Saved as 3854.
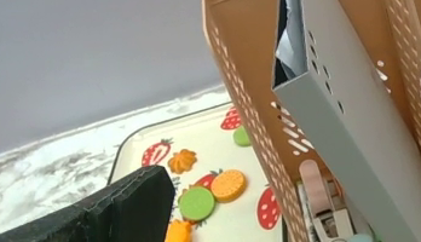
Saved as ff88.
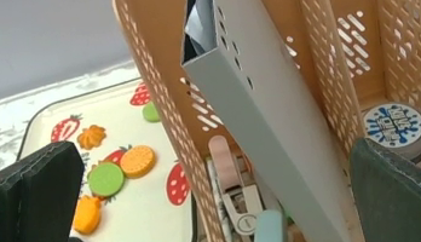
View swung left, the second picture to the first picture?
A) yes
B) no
A) yes

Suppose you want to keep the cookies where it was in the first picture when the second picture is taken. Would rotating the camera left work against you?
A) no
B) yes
A) no

